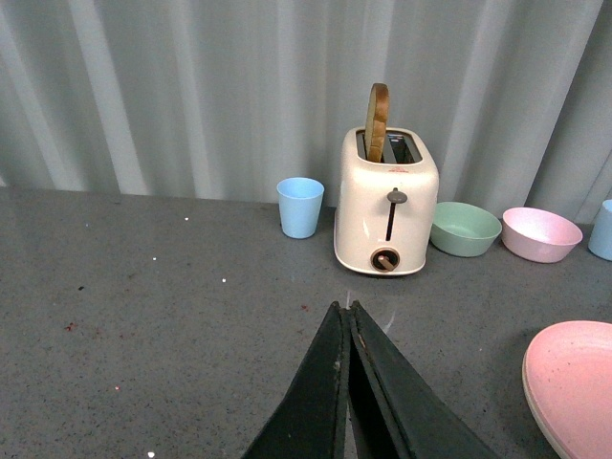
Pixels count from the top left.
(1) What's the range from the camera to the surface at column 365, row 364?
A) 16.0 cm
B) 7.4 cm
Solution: B
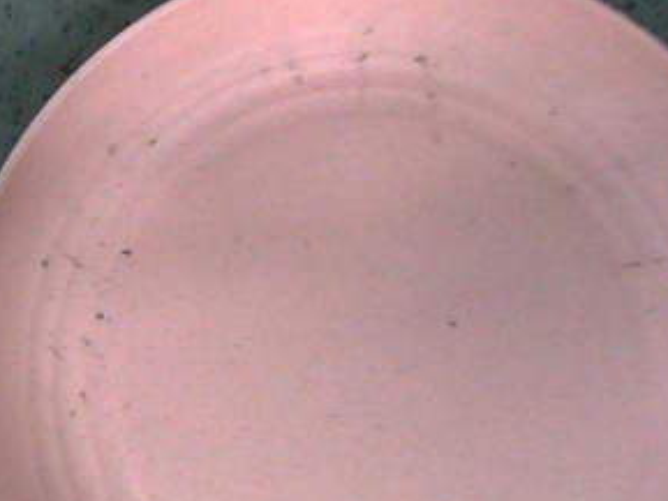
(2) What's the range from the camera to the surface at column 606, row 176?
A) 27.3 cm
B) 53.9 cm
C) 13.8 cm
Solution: A
